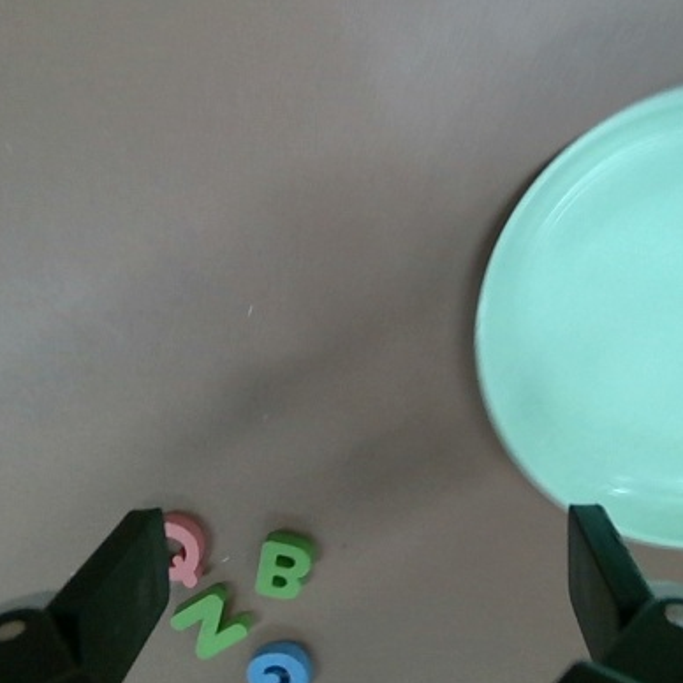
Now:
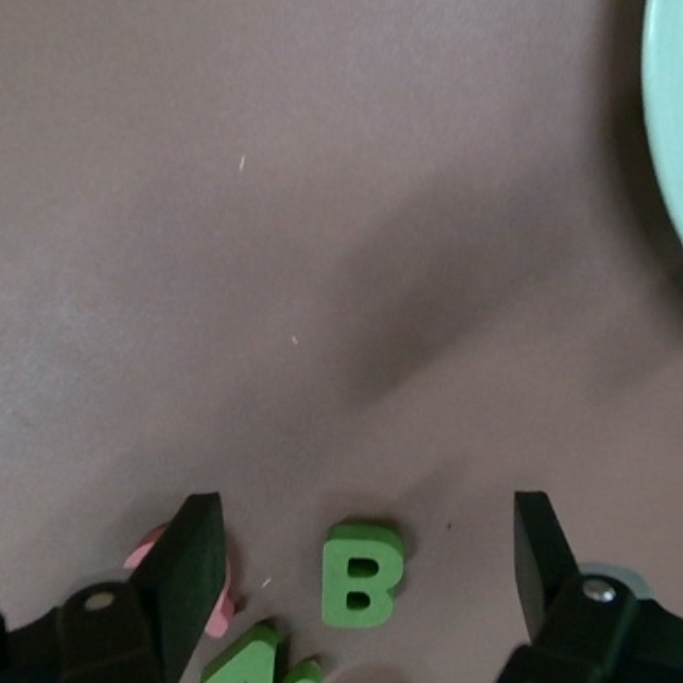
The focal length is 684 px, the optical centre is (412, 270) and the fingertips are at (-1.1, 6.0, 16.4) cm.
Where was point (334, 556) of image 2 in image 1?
[268, 551]
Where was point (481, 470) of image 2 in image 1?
[369, 517]
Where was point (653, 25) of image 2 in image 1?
[487, 290]
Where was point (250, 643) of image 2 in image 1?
[209, 595]
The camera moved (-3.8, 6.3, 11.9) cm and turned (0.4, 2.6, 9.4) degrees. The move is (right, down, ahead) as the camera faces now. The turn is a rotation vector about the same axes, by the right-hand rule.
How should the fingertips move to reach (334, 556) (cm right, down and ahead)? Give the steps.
Same point in image 1: (268, 551)
Lens distortion: small
With the camera's turn undone = (268, 551) rotated by (-0.4, -2.6, -9.4) degrees = (284, 582)
Disparity in x = 284 - 334 = -50 px
Pixels from centre = 284 - 412 = -128 px
Depth = (focal length * move right - pixels from centre * move ahead) / disparity = (684 * (-3.8) - (-128) * 11.9) / (-50) = (-2599.2 - (-1523.2)) / (-50) = -1076 / (-50) = 21.5 cm
Right of the camera = (x - centre x) * depth / focal length = (334 - 412) * 21.5 / 684 = -2.5 cm
Down from the camera = (y - centre y) * depth / focal length = (556 - 270) * 21.5 / 684 = 9.0 cm
From the fingertips = (right, down, depth) - fingertips = (-2.5, 9.0, 21.5) - (-1.1, 6.0, 16.4) = (-1.4, 3.0, 5.1) cm
Between the fingers? no
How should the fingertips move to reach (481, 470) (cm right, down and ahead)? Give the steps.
Same point in image 1: (369, 517)
Lens distortion: small
With the camera's turn undone = (369, 517) rotated by (-0.4, -2.6, -9.4) degrees = (379, 529)
Disparity in x = 379 - 481 = -102 px
Pixels from centre = 379 - 412 = -33 px
Depth = (focal length * move right - pixels from centre * move ahead) / disparity = (684 * (-3.8) - (-33) * 11.9) / (-102) = (-2599.2 - (-392.7)) / (-102) = -2206.5 / (-102) = 21.6 cm
Right of the camera = (x - centre x) * depth / focal length = (481 - 412) * 21.6 / 684 = 2.2 cm
Down from the camera = (y - centre y) * depth / focal length = (470 - 270) * 21.6 / 684 = 6.3 cm
From the fingertips = (right, down, depth) - fingertips = (2.2, 6.3, 21.6) - (-1.1, 6.0, 16.4) = (3.3, 0.3, 5.2) cm
Between the fingers? no
